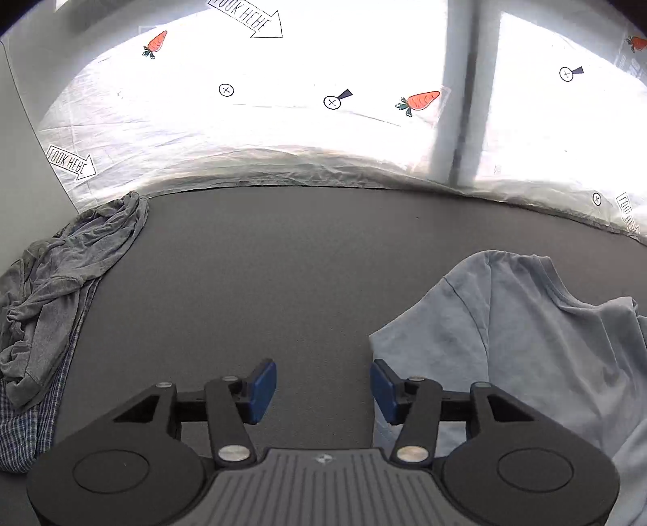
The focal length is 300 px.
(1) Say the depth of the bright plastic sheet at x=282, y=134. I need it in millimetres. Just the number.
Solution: 488
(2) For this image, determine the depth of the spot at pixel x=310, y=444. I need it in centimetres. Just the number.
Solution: 25.9
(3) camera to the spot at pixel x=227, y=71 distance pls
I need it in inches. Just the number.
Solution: 15.4
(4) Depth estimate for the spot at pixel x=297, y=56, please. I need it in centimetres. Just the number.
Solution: 36.1
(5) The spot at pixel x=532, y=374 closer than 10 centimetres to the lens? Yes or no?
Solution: no
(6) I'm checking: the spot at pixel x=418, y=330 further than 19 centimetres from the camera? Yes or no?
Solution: yes
